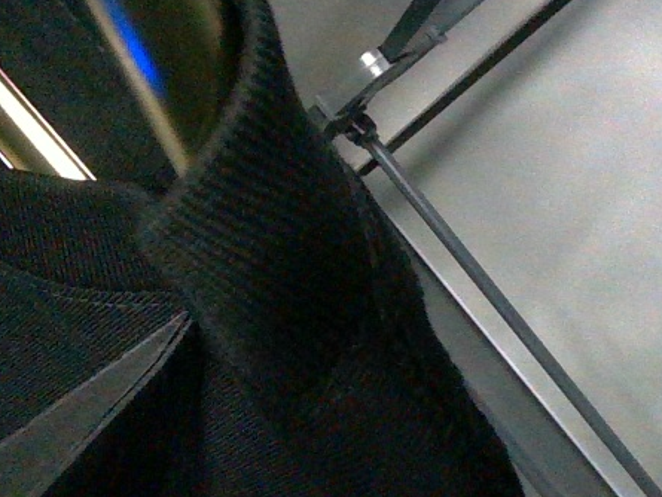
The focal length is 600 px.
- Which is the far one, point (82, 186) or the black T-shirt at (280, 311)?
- point (82, 186)
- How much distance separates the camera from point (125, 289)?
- around 10.2 centimeters
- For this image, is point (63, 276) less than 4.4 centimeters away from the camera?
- no
